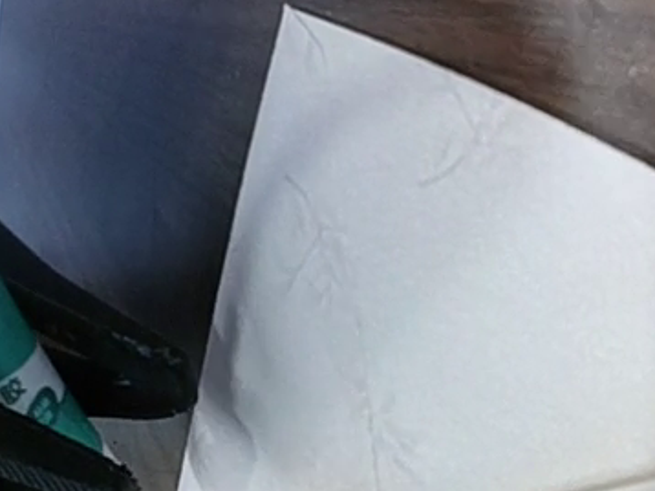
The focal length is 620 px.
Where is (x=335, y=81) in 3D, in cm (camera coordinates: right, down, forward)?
(0.1, -2.5, 9.1)

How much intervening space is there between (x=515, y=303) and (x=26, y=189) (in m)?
0.33

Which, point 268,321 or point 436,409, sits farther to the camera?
point 268,321

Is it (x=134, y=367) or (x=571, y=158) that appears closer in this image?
(x=571, y=158)

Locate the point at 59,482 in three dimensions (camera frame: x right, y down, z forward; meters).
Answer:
(-0.042, 0.037, 0.087)

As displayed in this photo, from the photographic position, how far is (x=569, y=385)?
0.06m

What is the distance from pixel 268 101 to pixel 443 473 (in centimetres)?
6.8

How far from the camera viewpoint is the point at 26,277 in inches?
4.18

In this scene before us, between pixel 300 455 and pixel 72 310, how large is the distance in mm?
48

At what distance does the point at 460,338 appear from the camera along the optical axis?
0.07 m

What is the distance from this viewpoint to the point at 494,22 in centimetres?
6.7

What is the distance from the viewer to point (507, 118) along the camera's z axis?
6.6 centimetres

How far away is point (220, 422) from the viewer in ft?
0.42

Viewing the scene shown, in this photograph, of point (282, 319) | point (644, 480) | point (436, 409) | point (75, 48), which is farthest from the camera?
point (75, 48)

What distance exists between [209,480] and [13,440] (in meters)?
0.06

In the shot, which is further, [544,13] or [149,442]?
[149,442]

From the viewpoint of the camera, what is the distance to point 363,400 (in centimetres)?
8.8

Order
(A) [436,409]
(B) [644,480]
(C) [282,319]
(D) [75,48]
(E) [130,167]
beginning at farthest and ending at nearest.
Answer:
(D) [75,48]
(E) [130,167]
(C) [282,319]
(A) [436,409]
(B) [644,480]

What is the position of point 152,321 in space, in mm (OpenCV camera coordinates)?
(-46, 20, 159)

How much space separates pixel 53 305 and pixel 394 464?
0.07 metres

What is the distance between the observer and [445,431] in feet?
0.25

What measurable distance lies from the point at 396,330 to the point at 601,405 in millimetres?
31

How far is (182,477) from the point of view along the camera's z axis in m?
0.15
